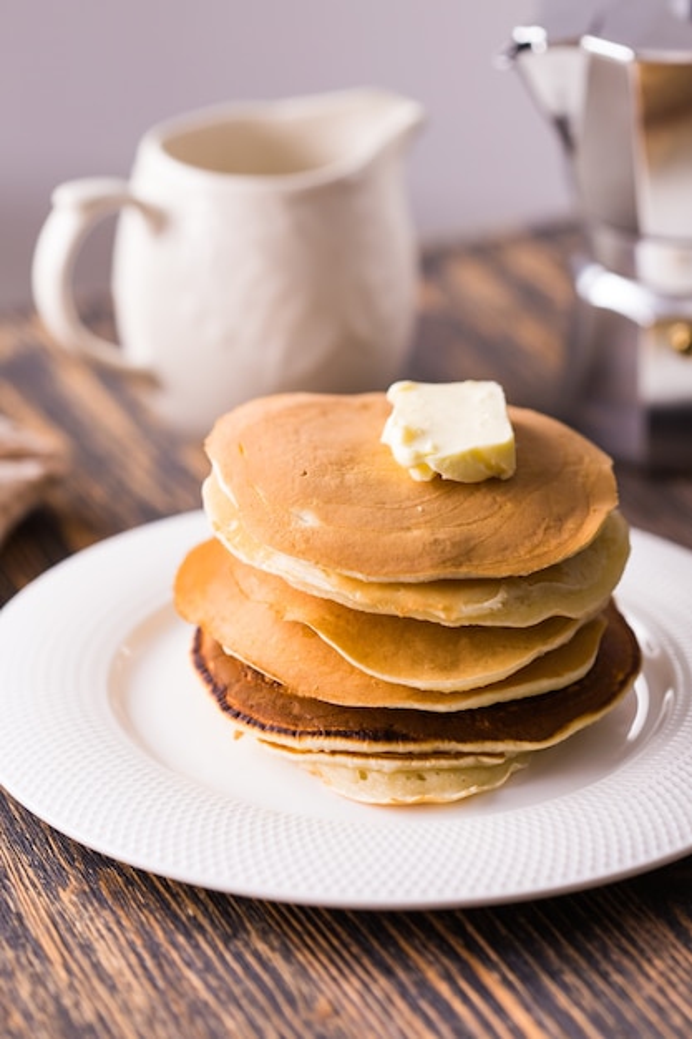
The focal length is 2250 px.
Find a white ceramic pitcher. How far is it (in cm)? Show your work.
Pixel: (249, 251)
Edges: (47, 324), (405, 195)
Span in pixels = sqrt((405 - 47)^2 + (324 - 195)^2) = 381 px
Physical span ≈ 13.9 cm
Distance from the camera = focal length * physical span / span in pixels = 2250 * 13.9 / 381 = 82.1 cm
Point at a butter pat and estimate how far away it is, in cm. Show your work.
Pixel: (450, 430)
Edges: (390, 415), (513, 445)
Span in pixels = sqrt((513 - 390)^2 + (445 - 415)^2) = 127 px
Physical span ≈ 3.5 cm
Distance from the camera = focal length * physical span / span in pixels = 2250 * 3.5 / 127 = 62.0 cm
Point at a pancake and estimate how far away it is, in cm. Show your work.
Pixel: (419, 726)
Edges: (226, 712), (628, 689)
Span in pixels = sqrt((628 - 226)^2 + (712 - 689)^2) = 403 px
Physical span ≈ 11.0 cm
Distance from the camera = focal length * physical span / span in pixels = 2250 * 11.0 / 403 = 61.4 cm
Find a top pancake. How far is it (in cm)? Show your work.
Pixel: (392, 513)
Edges: (213, 463), (604, 517)
Span in pixels = sqrt((604 - 213)^2 + (517 - 463)^2) = 395 px
Physical span ≈ 10.8 cm
Distance from the camera = focal length * physical span / span in pixels = 2250 * 10.8 / 395 = 61.5 cm
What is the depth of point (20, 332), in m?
0.971
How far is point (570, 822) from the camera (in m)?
0.588
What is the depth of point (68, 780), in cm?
61.0
